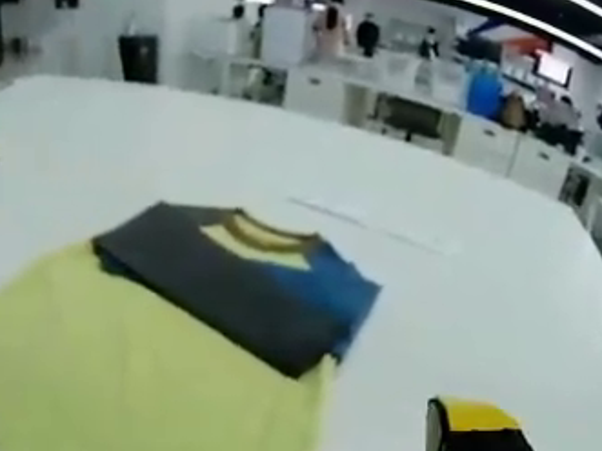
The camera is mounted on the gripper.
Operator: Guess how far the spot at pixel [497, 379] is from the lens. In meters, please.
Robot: 0.367 m
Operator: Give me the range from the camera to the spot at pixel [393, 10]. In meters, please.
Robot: 6.385 m
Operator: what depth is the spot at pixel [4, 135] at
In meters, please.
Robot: 0.735 m
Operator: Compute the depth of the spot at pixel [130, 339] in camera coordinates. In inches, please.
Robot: 12.7 in
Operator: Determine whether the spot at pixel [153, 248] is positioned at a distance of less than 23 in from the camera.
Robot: yes
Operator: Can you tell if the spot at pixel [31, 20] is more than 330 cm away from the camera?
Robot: yes
